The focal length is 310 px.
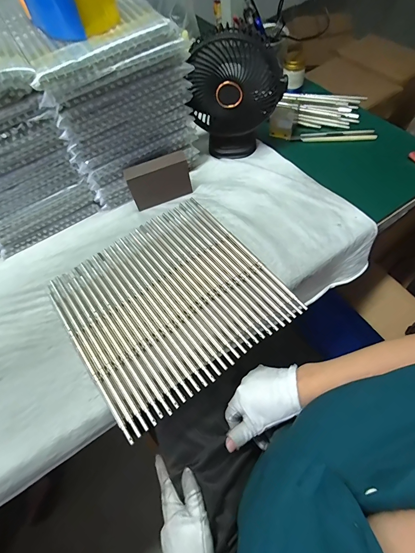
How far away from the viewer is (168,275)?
445 millimetres

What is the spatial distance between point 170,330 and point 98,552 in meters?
0.95

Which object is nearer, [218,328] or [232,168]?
[218,328]

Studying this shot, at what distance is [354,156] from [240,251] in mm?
295

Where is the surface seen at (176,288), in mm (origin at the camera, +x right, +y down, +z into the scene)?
(-43, 17, 432)

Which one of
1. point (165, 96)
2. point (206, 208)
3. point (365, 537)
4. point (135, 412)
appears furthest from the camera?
point (206, 208)

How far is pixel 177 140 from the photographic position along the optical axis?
50.9cm

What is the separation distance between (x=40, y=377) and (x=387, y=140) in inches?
25.79

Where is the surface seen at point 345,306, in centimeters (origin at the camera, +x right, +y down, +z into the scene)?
(27.2, 6.0, 60.7)

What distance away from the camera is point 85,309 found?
431mm

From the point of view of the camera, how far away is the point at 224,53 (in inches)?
19.46

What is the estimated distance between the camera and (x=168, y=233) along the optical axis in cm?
49.2

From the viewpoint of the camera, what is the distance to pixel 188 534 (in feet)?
1.14

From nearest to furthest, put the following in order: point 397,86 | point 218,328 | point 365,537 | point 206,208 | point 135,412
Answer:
1. point 365,537
2. point 135,412
3. point 218,328
4. point 206,208
5. point 397,86

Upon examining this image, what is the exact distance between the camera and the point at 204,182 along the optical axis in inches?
21.55

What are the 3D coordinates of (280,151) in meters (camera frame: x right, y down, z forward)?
(0.132, -0.224, 0.566)

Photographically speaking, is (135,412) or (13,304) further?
(13,304)

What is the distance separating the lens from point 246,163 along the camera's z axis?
0.55m

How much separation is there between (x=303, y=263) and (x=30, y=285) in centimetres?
40.4

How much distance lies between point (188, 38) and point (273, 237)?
47.6 centimetres

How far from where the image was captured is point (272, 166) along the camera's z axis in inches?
21.12

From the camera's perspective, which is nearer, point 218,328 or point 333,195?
point 218,328

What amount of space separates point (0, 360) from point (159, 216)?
304 mm
